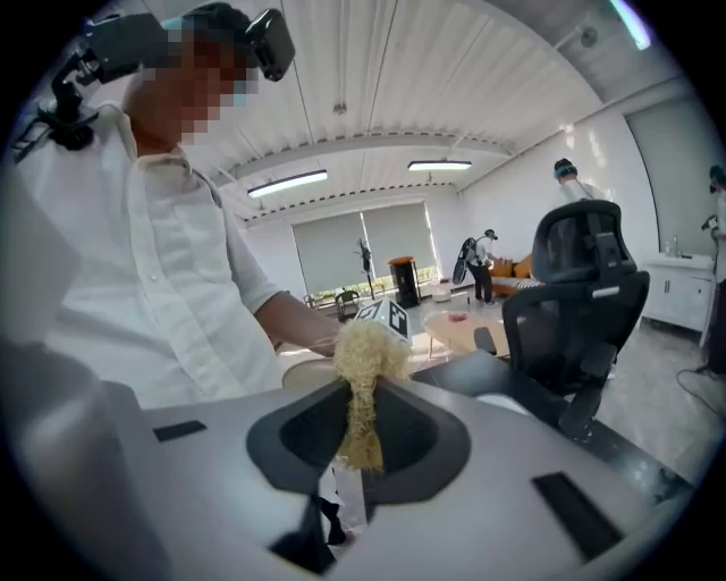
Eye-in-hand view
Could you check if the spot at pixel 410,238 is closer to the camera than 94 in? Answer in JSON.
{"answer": false}
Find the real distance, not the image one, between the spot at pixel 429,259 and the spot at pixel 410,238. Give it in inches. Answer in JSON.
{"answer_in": 27.6}
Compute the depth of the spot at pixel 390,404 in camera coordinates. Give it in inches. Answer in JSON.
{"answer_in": 3.3}
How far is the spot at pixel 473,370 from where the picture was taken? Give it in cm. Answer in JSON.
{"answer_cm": 46.3}
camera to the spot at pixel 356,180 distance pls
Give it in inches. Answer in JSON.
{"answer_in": 118.6}
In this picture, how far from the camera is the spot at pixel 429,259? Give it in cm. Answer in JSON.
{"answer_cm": 405.1}
